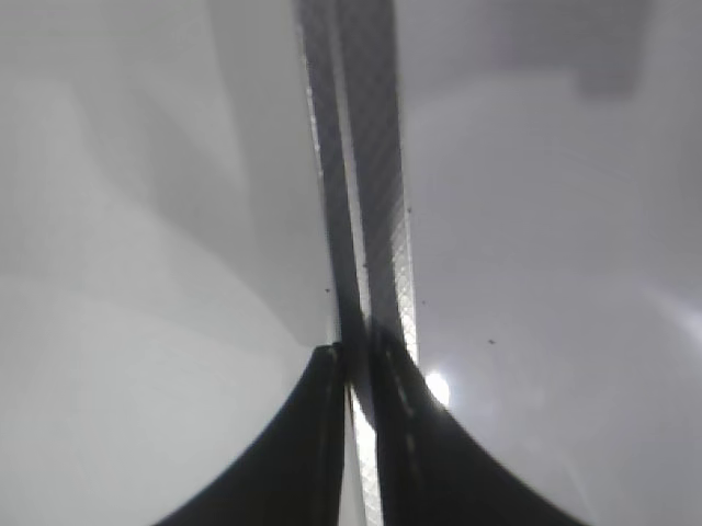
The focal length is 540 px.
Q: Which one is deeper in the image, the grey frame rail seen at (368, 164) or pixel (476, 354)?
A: pixel (476, 354)
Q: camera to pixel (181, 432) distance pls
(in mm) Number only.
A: 144
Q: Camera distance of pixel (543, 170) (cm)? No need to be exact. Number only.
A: 12
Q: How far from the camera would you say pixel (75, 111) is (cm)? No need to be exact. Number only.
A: 11
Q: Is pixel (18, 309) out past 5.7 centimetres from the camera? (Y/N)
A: Y
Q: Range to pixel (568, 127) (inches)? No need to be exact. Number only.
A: 4
